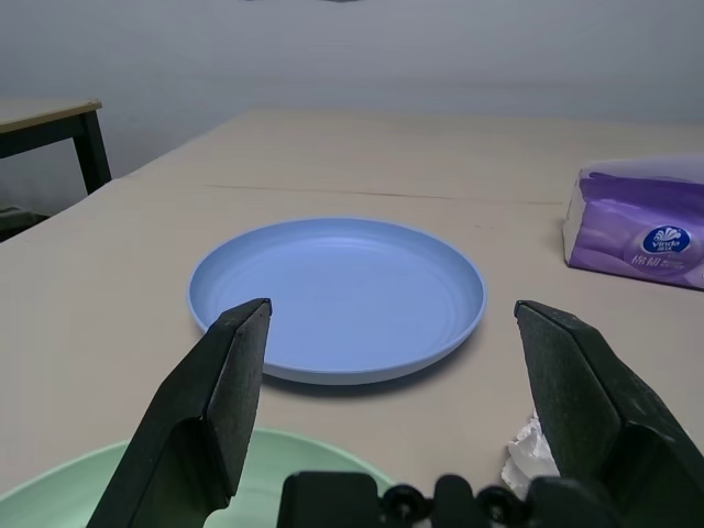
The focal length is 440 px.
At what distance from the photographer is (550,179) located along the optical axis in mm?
562

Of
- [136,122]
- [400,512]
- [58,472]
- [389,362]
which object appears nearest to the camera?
[400,512]

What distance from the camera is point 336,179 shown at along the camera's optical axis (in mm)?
542

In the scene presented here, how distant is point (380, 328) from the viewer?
0.26 m

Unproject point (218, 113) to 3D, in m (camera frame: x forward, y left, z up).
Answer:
(1.408, 0.436, 0.491)

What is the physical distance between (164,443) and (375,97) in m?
1.33

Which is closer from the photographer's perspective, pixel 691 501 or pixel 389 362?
pixel 691 501

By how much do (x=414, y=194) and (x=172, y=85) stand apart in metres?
1.20

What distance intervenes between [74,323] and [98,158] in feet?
3.27

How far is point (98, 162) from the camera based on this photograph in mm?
1095

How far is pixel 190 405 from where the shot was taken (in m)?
0.08

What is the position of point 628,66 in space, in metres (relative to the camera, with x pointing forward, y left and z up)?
(1.140, -0.735, 0.525)

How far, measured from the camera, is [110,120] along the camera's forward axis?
4.846 ft

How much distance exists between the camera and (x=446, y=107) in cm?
126.8

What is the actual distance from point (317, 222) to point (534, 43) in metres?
1.08

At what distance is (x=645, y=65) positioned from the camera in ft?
3.73

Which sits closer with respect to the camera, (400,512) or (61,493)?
(400,512)

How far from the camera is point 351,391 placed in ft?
0.74

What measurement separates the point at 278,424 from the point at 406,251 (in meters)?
0.17

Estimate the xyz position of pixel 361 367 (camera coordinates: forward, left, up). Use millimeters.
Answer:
(231, -5, -55)

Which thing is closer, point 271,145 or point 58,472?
point 58,472

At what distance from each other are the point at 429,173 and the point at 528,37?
0.82 metres

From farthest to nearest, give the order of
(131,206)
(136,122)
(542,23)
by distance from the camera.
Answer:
(136,122)
(542,23)
(131,206)
